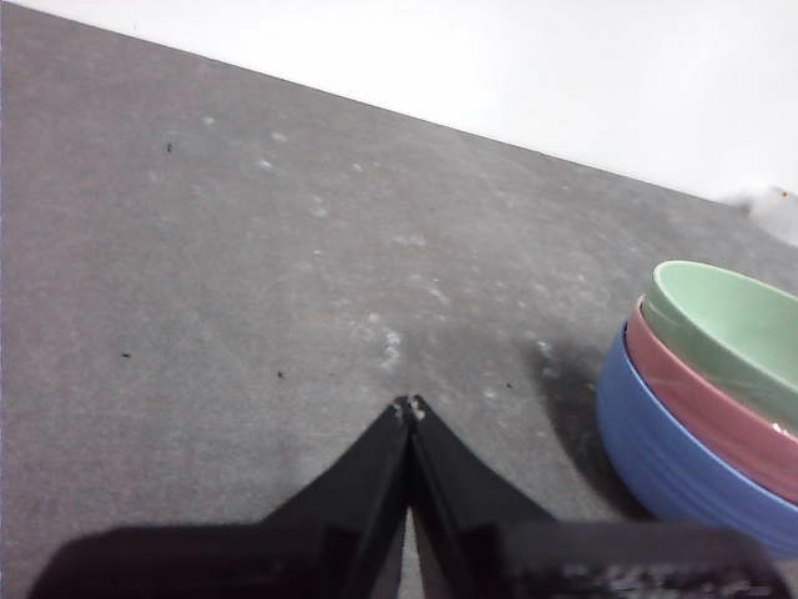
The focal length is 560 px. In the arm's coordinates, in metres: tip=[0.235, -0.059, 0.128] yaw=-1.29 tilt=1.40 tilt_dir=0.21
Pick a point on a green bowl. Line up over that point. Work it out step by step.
Green bowl: pixel (730, 330)
Going straight down, the gripper lands: below the picture
Offset right in the picture ≈ 0.228 m
Offset up in the picture ≈ 0.205 m
Picture right, in the arm's axes = (cos(yaw), sin(yaw)) = (cos(-1.29), sin(-1.29)) = (0.277, -0.961)
Picture up, in the arm's axes = (-sin(yaw), cos(yaw)) = (0.961, 0.277)
Move = offset right · picture right + offset up · picture up = 0.228 · (0.277, -0.961) + 0.205 · (0.961, 0.277) = (0.260, -0.162) m
Goal = tip + move = (0.235, -0.059) + (0.260, -0.162) = (0.495, -0.221) m
Length of the move = √(0.260² + (-0.162)²) = 0.306 m
Already lined up (within 0.02 m)? 0.306 ≥ 0.02, so no
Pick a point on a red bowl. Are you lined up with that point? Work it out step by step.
Red bowl: pixel (711, 404)
Going straight down, the gripper lands: below the picture
Offset right in the picture ≈ 0.150 m
Offset up in the picture ≈ 0.098 m
Picture right, in the arm's axes = (cos(yaw), sin(yaw)) = (cos(-1.29), sin(-1.29)) = (0.277, -0.961)
Picture up, in the arm's axes = (-sin(yaw), cos(yaw)) = (0.961, 0.277)
Move = offset right · picture right + offset up · picture up = 0.150 · (0.277, -0.961) + 0.098 · (0.961, 0.277) = (0.136, -0.117) m
Goal = tip + move = (0.235, -0.059) + (0.136, -0.117) = (0.371, -0.176) m
Length of the move = √(0.136² + (-0.117)²) = 0.179 m
Lined up (within 0.02 m)? 0.179 ≥ 0.02, so no
